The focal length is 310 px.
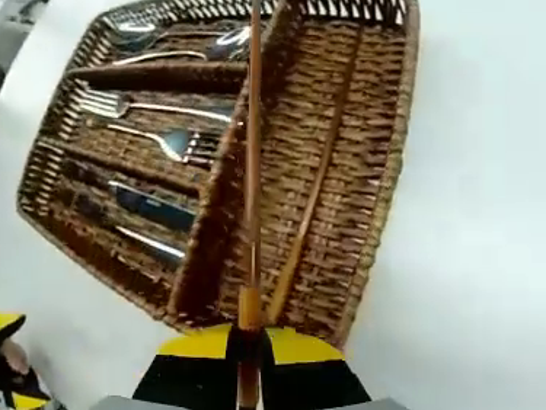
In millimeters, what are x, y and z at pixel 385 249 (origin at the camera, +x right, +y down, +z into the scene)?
(76, 30, 198)

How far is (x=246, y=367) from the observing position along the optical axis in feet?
0.341

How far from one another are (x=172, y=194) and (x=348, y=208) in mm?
147

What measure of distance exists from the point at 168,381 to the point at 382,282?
6.12 inches

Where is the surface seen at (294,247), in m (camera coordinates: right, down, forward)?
(0.015, 0.028, 0.203)

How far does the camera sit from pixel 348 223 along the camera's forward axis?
19.8cm

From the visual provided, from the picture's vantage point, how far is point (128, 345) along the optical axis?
0.267m

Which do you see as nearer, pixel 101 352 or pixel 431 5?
pixel 431 5

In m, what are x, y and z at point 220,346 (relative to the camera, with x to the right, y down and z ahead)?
(-0.016, 0.047, 0.094)

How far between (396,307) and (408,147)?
11.3cm

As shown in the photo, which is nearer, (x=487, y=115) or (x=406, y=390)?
(x=406, y=390)

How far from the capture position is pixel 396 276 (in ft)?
0.620

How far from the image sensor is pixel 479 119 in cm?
18.9

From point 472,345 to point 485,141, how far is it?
13.9cm

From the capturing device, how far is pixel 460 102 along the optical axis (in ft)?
0.653

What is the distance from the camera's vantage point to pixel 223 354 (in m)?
0.090

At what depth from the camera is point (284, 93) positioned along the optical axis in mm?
237

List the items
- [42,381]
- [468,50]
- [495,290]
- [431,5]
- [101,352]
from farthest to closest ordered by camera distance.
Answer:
[42,381]
[101,352]
[431,5]
[468,50]
[495,290]

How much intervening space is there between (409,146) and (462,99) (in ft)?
0.204

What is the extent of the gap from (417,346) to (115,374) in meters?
0.289

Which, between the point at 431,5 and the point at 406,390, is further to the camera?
the point at 431,5

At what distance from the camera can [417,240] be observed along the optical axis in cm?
19.0

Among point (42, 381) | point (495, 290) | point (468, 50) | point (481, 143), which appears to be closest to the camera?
point (495, 290)
